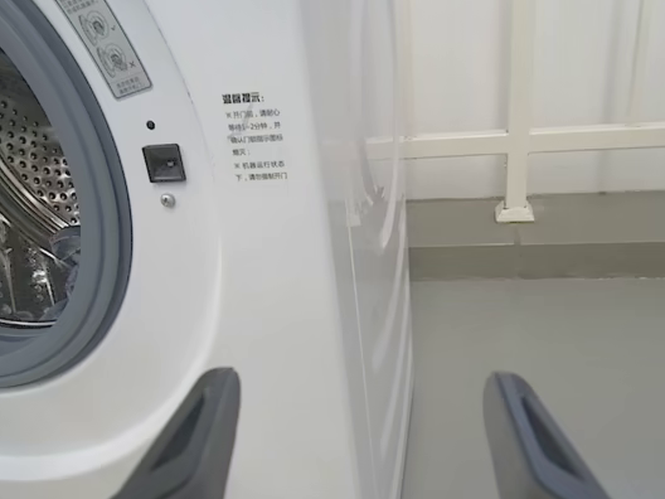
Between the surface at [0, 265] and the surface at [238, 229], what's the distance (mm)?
Best guess: 441 millimeters.
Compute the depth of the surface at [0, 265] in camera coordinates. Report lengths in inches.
Estimated at 25.8 inches.
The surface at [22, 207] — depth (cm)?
About 69.8 centimeters.
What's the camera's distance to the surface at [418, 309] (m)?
1.002 meters, roughly.
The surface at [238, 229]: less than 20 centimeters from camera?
Nope.
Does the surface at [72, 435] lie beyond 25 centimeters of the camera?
Yep.
